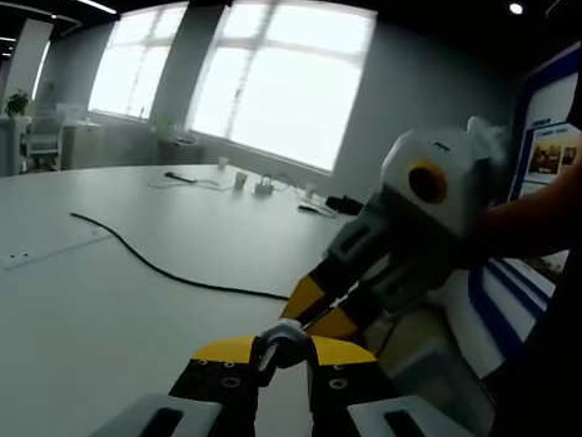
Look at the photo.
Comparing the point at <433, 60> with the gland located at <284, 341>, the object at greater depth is the point at <433, 60>.
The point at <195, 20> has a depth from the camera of 8.5 feet.
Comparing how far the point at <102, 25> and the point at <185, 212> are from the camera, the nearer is the point at <185, 212>.
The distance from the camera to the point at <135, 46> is 9.8 feet.
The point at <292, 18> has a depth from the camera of 7.6 feet.
